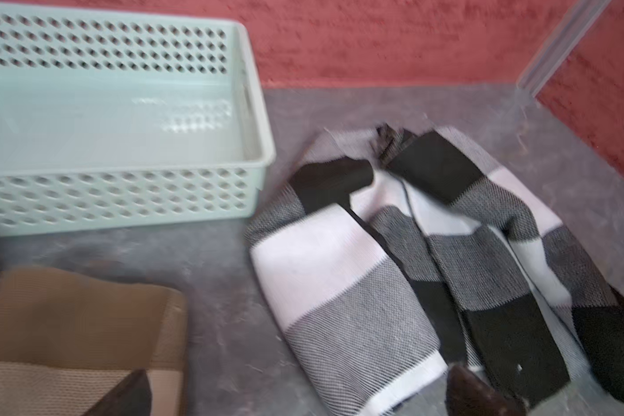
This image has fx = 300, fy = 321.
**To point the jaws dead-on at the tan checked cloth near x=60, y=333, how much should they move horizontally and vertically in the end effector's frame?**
15.3 cm left, 6.4 cm down

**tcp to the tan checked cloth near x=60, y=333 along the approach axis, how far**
about 7.5 cm

